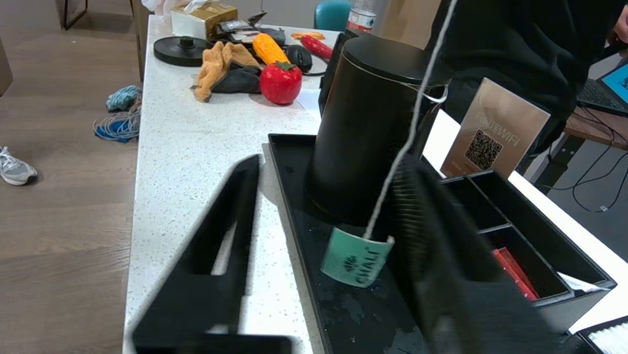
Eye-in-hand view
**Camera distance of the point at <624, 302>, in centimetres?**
40.7 cm from the camera.

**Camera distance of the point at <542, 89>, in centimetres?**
69.6 cm from the camera.

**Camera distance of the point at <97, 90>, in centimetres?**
231.2 cm from the camera.

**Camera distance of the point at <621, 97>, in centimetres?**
108.1 cm from the camera.

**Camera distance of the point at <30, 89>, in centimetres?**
222.3 cm from the camera.

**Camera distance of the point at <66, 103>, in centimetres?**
212.8 cm from the camera.

